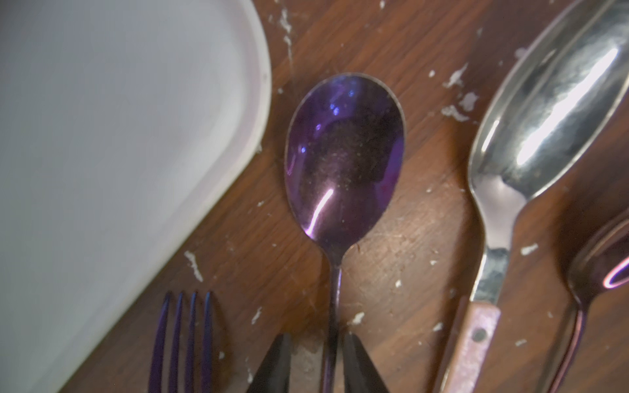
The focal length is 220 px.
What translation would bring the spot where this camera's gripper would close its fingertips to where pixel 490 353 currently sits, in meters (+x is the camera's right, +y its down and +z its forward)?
(0.085, 0.014, 0.010)

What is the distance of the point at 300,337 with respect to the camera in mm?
95

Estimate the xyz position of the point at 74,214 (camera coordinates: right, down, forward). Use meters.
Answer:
(-0.086, 0.002, 0.079)

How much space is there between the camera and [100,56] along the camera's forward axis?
7.3cm

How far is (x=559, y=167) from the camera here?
7.8 centimetres

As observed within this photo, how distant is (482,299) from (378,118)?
80mm

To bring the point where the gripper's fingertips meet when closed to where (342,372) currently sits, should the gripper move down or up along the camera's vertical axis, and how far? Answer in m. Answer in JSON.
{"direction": "down", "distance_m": 0.019}

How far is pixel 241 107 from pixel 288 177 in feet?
0.09

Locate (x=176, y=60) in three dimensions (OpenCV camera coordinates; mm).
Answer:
(-47, -47, 75)

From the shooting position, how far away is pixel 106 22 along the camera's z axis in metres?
0.07

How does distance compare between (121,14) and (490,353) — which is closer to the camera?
(121,14)

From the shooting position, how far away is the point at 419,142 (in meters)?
0.09

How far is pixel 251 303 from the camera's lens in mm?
91

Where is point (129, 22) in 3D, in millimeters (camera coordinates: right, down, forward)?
(-60, -57, 72)

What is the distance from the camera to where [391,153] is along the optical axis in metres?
0.08

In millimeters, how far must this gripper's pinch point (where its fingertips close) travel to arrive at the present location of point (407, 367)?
47

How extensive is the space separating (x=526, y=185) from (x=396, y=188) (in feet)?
0.15

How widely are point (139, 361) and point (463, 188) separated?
5.89 inches

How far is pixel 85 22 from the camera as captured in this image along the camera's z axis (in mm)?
71

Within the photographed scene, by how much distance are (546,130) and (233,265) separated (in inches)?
4.74

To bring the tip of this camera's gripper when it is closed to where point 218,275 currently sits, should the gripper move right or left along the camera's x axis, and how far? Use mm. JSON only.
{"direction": "left", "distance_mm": 39}

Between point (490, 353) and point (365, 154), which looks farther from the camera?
point (490, 353)

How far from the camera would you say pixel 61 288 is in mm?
82

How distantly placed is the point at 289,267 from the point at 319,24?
3.34 inches
